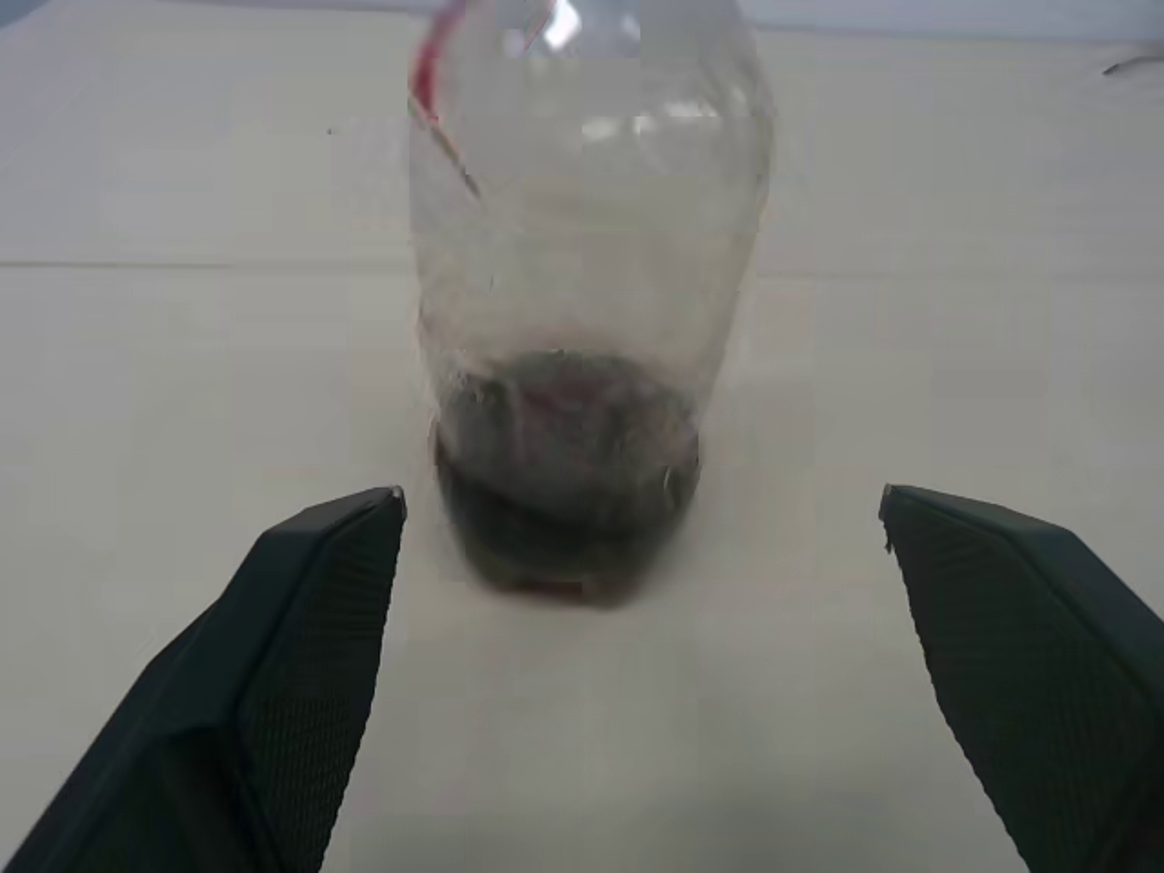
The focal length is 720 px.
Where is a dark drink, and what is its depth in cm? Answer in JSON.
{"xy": [588, 510], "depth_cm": 16.3}
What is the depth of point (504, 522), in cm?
16.4
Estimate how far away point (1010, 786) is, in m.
0.074
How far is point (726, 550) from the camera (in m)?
0.179
